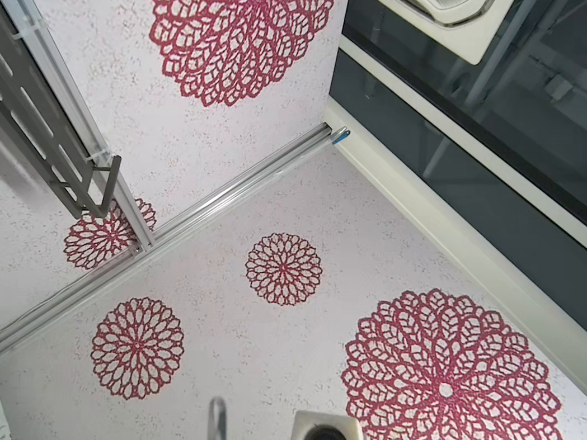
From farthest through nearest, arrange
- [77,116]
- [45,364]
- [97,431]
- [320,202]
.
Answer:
[320,202] → [45,364] → [97,431] → [77,116]

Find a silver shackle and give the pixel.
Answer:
[216,434]

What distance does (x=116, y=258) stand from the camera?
806 millimetres

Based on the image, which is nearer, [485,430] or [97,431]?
[97,431]

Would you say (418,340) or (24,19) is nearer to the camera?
(24,19)

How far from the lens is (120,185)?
63.7 cm

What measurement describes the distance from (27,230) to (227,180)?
0.439m

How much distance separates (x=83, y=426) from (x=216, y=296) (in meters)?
0.370

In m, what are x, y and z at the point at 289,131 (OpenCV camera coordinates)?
(-0.023, -0.190, 0.921)

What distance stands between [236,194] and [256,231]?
0.325 ft

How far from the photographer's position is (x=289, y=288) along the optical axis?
82.7 centimetres

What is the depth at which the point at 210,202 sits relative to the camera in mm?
881

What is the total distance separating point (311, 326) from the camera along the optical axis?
790 mm

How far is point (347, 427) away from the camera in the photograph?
0.190m

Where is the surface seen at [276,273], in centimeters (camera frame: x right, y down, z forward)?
(-4.6, 11.4, 84.2)

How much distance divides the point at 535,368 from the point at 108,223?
870 mm

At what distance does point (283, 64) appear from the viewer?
2.473 ft

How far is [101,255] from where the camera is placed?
77.3cm
